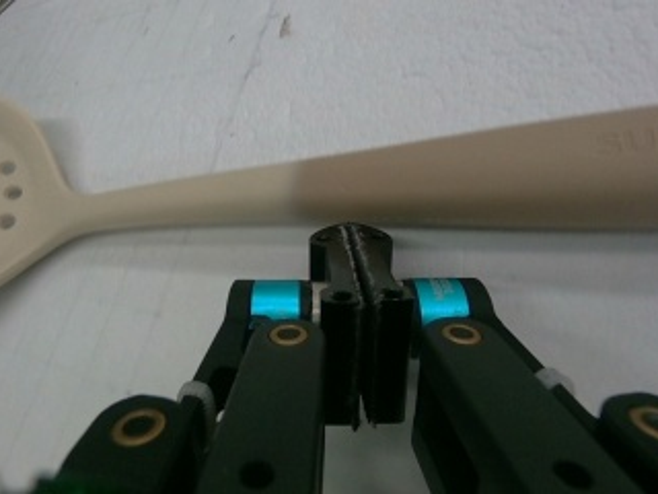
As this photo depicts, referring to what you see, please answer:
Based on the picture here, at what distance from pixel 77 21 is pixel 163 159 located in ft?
0.49

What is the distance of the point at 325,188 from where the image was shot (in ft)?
0.32

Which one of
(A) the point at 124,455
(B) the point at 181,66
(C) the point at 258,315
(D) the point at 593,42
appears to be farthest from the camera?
(B) the point at 181,66

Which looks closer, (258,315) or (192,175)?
(258,315)

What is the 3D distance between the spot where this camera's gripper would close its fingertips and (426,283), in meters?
0.03

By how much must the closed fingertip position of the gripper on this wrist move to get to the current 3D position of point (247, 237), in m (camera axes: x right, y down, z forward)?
(-0.026, -0.009, 0.021)

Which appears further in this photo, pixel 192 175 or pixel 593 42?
pixel 192 175

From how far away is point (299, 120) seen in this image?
144mm

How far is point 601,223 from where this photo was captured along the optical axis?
0.10 m

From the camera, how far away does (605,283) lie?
0.09m

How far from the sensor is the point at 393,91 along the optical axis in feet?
0.44

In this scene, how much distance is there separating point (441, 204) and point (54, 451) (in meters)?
0.13

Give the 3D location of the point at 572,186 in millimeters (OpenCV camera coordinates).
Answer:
(49, -12, 93)

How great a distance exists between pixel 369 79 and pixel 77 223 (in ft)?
0.37

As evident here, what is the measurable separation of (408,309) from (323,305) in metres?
0.01

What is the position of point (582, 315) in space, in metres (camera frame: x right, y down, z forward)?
(0.051, 0.014, 0.093)

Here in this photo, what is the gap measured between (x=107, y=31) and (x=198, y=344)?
0.606 ft

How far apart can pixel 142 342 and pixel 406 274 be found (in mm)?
85

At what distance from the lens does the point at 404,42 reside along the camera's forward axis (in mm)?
141

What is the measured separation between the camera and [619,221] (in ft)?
0.31

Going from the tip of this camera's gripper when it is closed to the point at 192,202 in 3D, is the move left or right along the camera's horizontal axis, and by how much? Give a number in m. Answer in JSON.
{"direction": "left", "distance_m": 0.044}

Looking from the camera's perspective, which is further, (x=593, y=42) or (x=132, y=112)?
(x=132, y=112)

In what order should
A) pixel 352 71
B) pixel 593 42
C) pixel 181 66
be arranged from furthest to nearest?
pixel 181 66 > pixel 352 71 > pixel 593 42

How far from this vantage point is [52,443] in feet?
0.43

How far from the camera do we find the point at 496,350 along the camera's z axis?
68 mm

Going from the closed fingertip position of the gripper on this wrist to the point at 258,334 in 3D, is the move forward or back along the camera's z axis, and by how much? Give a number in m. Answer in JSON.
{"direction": "back", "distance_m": 0.043}

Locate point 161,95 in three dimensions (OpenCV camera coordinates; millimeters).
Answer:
(-70, -63, 180)
